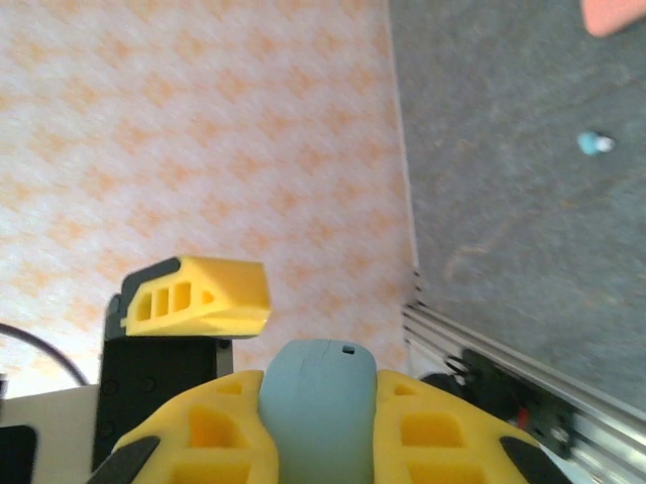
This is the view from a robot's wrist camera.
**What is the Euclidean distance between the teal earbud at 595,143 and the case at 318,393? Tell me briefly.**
The distance is about 38.1 cm.

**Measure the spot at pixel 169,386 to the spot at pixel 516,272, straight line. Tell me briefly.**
Estimated: 43.6 cm.

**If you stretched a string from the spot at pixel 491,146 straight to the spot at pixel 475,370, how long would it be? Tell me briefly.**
31.8 cm or so.

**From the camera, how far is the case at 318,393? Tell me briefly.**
7.5 cm from the camera.

